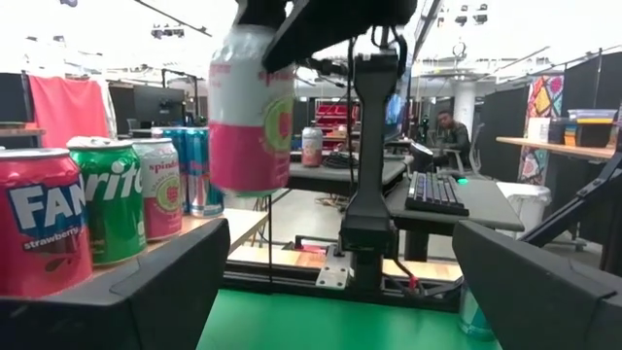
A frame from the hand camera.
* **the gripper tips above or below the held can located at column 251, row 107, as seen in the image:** below
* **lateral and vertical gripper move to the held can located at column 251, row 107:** 0.05 metres to the left, 0.03 metres up
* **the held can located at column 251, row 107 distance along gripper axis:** 0.12 metres
